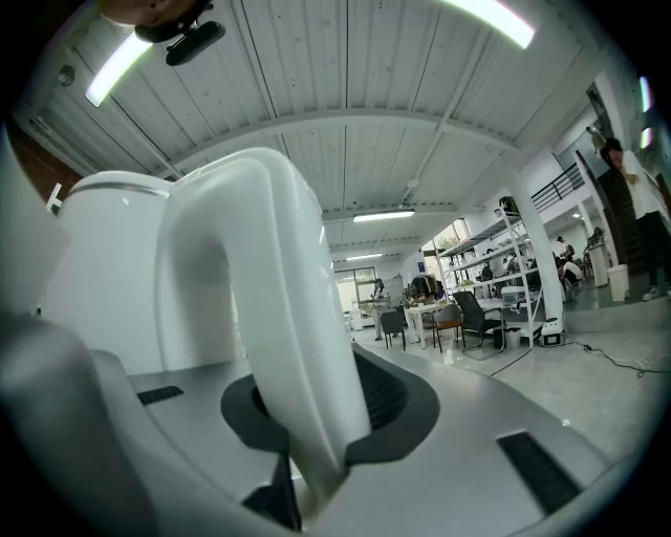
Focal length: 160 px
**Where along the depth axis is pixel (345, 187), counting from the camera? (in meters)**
about 2.577 meters

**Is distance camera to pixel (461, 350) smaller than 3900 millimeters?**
yes

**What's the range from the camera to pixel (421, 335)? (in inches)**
about 107.5 inches

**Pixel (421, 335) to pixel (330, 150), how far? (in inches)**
about 139.1 inches

